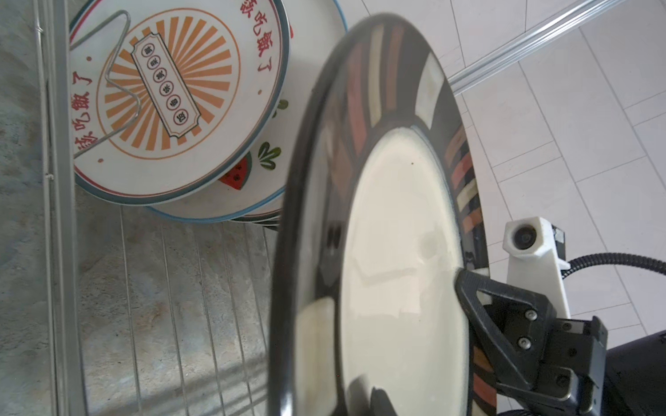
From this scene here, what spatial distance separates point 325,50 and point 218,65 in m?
0.077

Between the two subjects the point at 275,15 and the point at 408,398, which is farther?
the point at 275,15

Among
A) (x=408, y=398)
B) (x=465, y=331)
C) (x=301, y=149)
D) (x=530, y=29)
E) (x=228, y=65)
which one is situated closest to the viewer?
(x=301, y=149)

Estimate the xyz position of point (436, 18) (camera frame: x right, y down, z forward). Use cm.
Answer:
(20.5, -34.4, 61.1)

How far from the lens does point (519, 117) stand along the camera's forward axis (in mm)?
695

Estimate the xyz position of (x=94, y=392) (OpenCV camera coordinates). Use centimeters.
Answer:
(-15.5, 11.3, 18.9)

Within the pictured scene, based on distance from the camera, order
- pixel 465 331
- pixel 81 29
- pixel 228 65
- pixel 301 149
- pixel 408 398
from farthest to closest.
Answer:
pixel 81 29 → pixel 228 65 → pixel 465 331 → pixel 408 398 → pixel 301 149

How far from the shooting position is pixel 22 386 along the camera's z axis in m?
0.165

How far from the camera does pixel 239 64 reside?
21.6 cm

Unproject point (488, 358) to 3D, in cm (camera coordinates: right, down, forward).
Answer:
(10.8, 9.8, 19.5)

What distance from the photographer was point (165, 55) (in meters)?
0.229

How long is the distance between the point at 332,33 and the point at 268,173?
0.350 feet

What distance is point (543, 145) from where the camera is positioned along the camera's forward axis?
2.164 ft

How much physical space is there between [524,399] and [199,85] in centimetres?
30.4

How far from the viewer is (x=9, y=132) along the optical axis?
8.27 inches

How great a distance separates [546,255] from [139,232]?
0.347 metres

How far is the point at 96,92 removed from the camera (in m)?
0.231

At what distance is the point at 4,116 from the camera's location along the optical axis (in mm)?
212

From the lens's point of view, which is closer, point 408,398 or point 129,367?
point 408,398

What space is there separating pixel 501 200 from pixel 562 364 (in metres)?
0.560

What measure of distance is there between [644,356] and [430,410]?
196mm

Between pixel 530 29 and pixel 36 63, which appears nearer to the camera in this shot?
pixel 36 63

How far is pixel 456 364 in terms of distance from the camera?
17.9 cm
